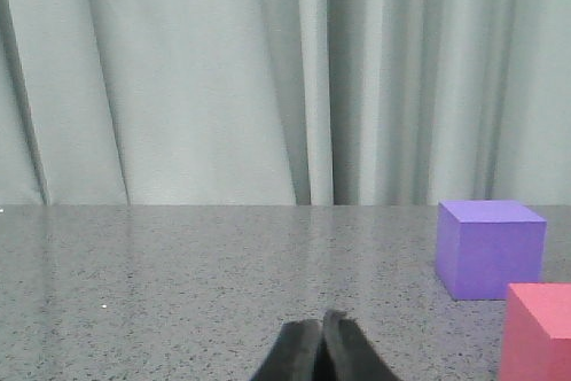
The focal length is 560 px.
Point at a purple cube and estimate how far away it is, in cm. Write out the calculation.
Pixel: (490, 240)
Edge pixels: (437, 250), (542, 250)
Size in the image = 542 - 437 = 105 px
True size: about 8.0 cm
Depth = focal length * true size / size in the image = 560 * 8.0 / 105 = 42.7 cm
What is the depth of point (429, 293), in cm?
42.4
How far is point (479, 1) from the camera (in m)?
0.62
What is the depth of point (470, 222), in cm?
39.3
